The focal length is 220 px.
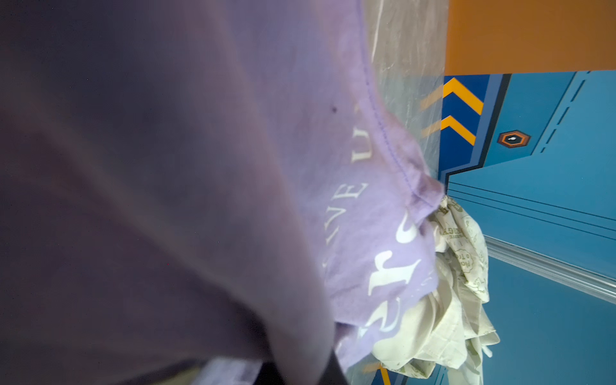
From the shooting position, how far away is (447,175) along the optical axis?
1.921 feet

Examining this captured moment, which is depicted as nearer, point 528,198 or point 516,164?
point 516,164

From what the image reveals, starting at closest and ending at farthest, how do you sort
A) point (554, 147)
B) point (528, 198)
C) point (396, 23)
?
point (396, 23) < point (554, 147) < point (528, 198)

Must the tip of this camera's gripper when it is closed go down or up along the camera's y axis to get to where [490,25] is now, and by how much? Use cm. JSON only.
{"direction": "up", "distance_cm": 26.1}

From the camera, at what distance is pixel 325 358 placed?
6.2 cm

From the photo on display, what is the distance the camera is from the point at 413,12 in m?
0.20

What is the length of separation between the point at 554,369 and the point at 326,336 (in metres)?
0.88

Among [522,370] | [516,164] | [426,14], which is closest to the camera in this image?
[426,14]

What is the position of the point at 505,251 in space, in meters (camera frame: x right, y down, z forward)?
(0.651, 0.184, 0.687)

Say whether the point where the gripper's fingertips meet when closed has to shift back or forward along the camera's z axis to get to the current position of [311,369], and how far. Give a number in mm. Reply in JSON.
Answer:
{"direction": "back", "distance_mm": 32}

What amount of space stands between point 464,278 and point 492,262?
1.528 feet

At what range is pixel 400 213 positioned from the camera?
0.385 feet

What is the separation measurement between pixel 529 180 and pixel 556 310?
0.42 m

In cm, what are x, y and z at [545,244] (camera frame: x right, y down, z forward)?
(68.0, 14.5, 60.1)

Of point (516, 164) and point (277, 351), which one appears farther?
point (516, 164)

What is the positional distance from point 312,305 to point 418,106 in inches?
11.21

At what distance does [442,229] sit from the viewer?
1.306 feet

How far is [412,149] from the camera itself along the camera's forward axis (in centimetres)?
12.4

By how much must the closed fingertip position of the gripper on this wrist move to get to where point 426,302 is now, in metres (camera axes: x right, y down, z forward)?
(0.227, 0.140, 0.295)

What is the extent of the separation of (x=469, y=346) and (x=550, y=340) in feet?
1.10

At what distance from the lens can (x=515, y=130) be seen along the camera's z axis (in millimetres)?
390

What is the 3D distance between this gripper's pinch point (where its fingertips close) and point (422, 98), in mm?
295

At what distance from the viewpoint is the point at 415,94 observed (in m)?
0.26

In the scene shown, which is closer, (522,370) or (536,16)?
(536,16)

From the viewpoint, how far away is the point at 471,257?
37.7 centimetres

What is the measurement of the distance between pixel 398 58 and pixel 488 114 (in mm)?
316

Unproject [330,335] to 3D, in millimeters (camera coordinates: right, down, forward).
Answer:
(10, 47, 74)
